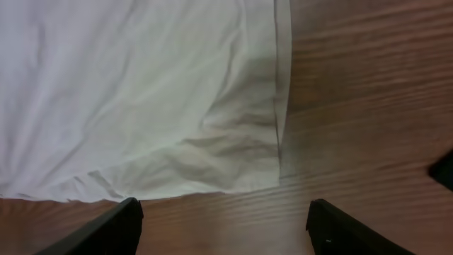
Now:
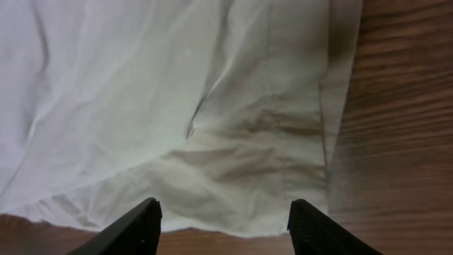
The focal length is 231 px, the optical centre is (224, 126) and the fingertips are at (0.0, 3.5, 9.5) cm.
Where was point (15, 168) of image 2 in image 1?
[70, 149]
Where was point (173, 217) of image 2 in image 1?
[186, 182]
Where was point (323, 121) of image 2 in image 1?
[276, 119]
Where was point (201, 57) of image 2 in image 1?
[213, 82]
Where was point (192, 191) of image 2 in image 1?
[197, 165]
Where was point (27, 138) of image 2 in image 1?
[87, 126]
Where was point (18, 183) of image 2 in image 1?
[73, 160]
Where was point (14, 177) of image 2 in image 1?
[70, 156]
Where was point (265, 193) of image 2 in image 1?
[244, 161]
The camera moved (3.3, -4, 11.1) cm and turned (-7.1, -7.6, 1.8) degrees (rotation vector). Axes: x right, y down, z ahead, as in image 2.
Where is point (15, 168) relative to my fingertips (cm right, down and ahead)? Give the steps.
Same point in image 1: (70, 149)
Lens distortion: small
Corrected for the turn = (70, 149) rotated by (7.1, 7.6, -1.8) degrees = (112, 124)
Shift in x = 112 - 15 = 97 px
Pixels from centre = 112 - 224 = -112 px
Depth = (focal length · move right - pixels from centre · move ahead) / shift = (231 · 3.3 - (-112) · 11.1) / 97 = (762.3 - (-1243.2)) / 97 = 2005.5 / 97 = 20.7 cm
Right of the camera ≈ -19.1 cm
Down from the camera ≈ 3.8 cm
Offset = (right, down, depth) - fingertips = (-19.1, 3.8, 20.7) - (0.0, 3.5, 9.5) = (-19.1, 0.3, 11.2) cm
Would closing now pinch that exact spot? no
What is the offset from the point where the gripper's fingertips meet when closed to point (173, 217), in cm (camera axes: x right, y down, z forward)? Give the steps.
Same point in image 1: (186, 182)
Lens distortion: small
Corrected for the turn = (186, 182) rotated by (7.1, 7.6, -1.8) degrees = (219, 153)
Shift in y = 153 - 217 = -64 px
Pixels from centre = 153 - 126 = 27 px
Depth = (focal length · move down - pixels from centre · move ahead) / shift = (231 · (-4) - 27 · 11.1) / (-64) = (-924 - 299.7) / (-64) = -1223.7 / (-64) = 19.1 cm
Right of the camera = (x - centre x) · depth / focal length = (173 - 224) · 19.1 / 231 = -4.2 cm
Down from the camera = (y - centre y) · depth / focal length = (217 - 126) · 19.1 / 231 = 7.5 cm
Offset = (right, down, depth) - fingertips = (-4.2, 7.5, 19.1) - (0.0, 3.5, 9.5) = (-4.2, 4.0, 9.6) cm
Would closing now pinch that exact spot? no
